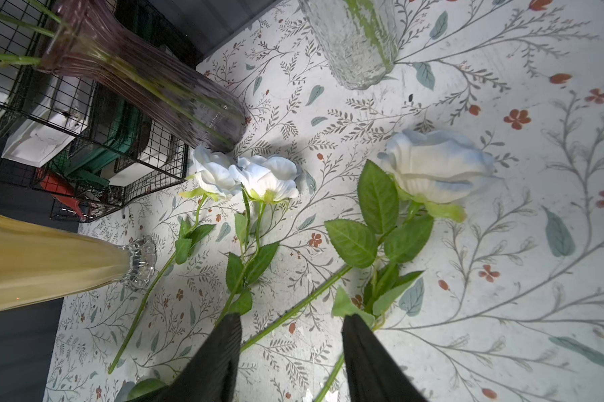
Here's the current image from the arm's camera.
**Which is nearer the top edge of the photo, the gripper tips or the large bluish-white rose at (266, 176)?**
The large bluish-white rose at (266, 176) is closer to the top edge than the gripper tips.

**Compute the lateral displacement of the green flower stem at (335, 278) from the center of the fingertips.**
Around 4.3 cm right.

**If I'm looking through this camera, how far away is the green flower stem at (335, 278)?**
It's 23.7 cm away.

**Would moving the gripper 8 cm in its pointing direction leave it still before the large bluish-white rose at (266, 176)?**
Yes

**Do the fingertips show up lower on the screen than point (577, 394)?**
No.

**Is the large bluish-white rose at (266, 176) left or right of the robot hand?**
Left!

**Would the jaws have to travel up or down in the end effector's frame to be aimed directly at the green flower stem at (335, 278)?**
Shift down.

